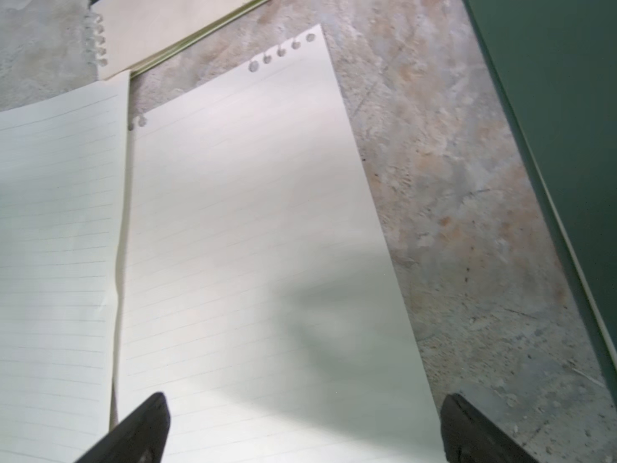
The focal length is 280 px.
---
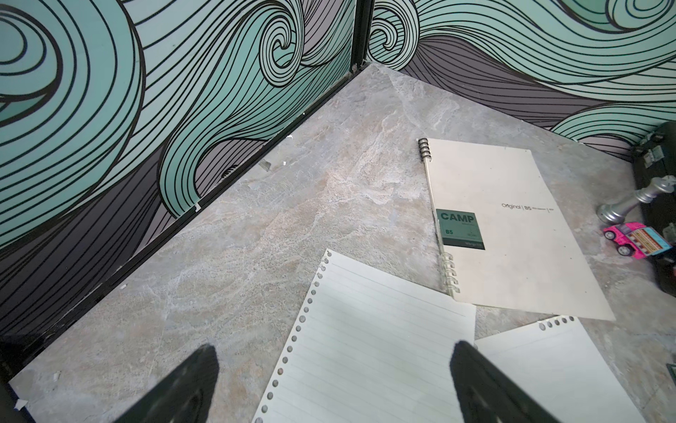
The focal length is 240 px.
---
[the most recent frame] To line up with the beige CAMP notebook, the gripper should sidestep right.
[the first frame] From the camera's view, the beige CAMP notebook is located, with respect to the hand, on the left.
